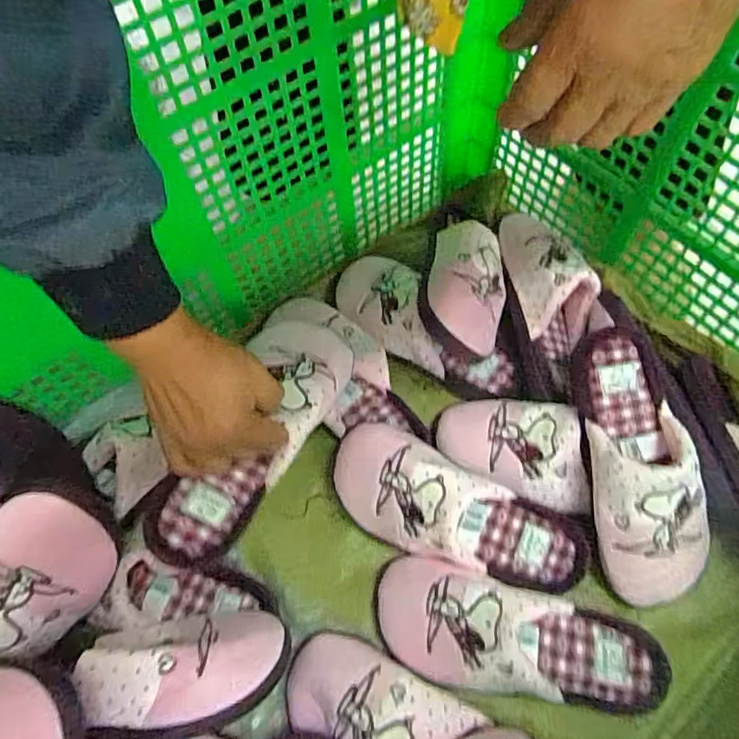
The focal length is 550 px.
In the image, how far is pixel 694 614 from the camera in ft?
1.670

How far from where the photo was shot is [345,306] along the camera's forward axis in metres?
0.629

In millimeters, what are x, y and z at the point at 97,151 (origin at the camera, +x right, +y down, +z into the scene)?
(-135, -108, 273)

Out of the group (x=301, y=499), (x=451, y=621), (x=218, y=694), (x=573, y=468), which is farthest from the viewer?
(x=301, y=499)

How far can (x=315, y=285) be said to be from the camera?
67.6 cm

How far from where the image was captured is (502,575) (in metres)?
0.501

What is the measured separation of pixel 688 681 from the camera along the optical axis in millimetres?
482

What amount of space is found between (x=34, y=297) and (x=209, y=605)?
0.307 m

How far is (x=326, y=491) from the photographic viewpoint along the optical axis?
57.0cm

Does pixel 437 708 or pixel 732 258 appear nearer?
pixel 437 708

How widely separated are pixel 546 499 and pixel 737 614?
0.646 ft

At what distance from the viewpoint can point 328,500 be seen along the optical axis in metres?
0.566

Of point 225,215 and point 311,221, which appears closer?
point 225,215

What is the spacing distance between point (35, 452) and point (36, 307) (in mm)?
125

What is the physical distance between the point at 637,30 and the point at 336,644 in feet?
1.554

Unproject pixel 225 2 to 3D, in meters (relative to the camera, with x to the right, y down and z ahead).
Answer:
(-0.099, -0.252, 0.379)

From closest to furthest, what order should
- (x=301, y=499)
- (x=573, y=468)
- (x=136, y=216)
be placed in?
(x=136, y=216) → (x=573, y=468) → (x=301, y=499)

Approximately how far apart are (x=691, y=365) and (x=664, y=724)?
0.323m

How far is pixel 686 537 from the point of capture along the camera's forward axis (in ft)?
1.534

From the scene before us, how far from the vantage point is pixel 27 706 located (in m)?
0.343

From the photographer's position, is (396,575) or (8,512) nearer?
(8,512)

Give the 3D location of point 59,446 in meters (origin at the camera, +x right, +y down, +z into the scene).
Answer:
(-0.282, 0.070, 0.503)

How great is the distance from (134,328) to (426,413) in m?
0.352
